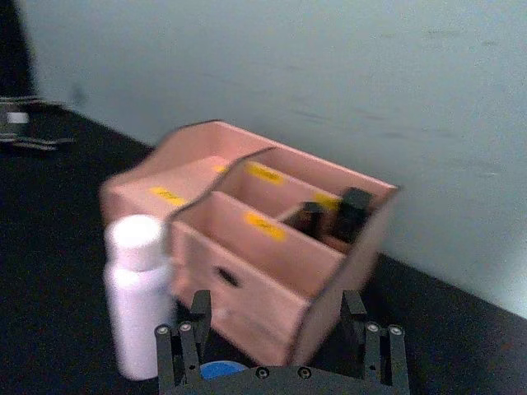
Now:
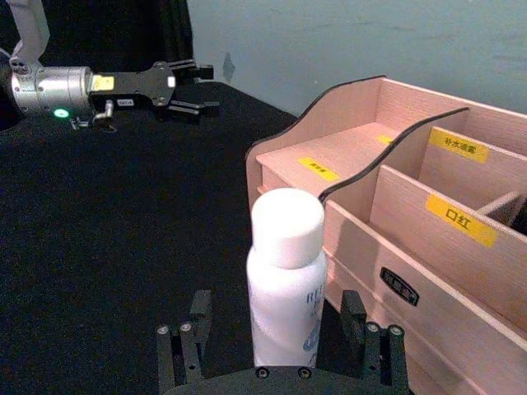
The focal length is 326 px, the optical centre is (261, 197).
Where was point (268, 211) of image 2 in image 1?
[121, 230]
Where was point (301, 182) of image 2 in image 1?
[154, 207]
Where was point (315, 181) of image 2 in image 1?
[165, 206]
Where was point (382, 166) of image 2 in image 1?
[215, 192]
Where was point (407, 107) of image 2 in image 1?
[236, 145]
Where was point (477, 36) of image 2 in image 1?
[280, 96]
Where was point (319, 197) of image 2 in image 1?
[167, 219]
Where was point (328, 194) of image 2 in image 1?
[176, 216]
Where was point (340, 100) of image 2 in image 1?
[184, 139]
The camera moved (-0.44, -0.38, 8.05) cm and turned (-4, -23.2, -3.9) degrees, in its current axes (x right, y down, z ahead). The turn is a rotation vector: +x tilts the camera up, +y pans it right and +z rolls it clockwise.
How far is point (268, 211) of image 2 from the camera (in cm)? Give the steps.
Same point in image 1: (121, 230)
Lens distortion: small
Without the rotation = (121, 230) rotated by (4, 23.2, 3.9) degrees = (260, 201)
Parallax in y = 201 − 211 = -10 px
Pixels from centre = 201 − 197 = 4 px
Depth = (focal length × move down − pixels from centre × move ahead) / parallax = (326 × (-0.38) − 4 × 8.05) / (-10) = (-123.88 − 32.2) / (-10) = -156.08 / (-10) = 15.6 cm
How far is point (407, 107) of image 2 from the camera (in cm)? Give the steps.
Same point in image 1: (236, 145)
Lens distortion: small
Without the rotation = (236, 145) rotated by (4, 23.2, 3.9) degrees = (377, 120)
Parallax in x = 377 − 407 = -30 px
Pixels from centre = 377 − 261 = 116 px
Depth = (focal length × move right − pixels from centre × move ahead) / parallax = (326 × (-0.44) − 116 × 8.05) / (-30) = (-143.44 − 933.8) / (-30) = -1077.24 / (-30) = 35.9 cm
